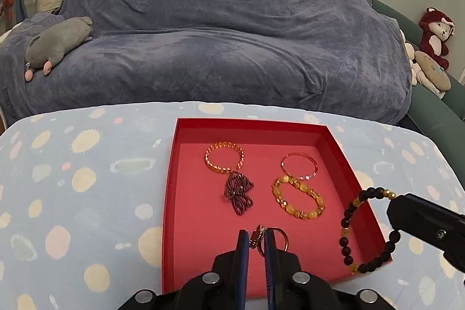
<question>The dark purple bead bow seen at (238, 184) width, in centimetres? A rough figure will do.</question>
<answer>5 centimetres.</answer>
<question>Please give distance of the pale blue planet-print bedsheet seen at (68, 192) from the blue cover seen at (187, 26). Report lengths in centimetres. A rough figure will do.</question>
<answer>103 centimetres.</answer>
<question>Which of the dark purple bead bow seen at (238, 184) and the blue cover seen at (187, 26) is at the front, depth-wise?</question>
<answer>The dark purple bead bow.</answer>
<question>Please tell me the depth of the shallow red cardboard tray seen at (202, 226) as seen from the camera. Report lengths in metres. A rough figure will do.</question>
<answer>0.25 metres.</answer>
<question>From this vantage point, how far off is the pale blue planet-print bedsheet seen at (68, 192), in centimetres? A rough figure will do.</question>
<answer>23 centimetres.</answer>
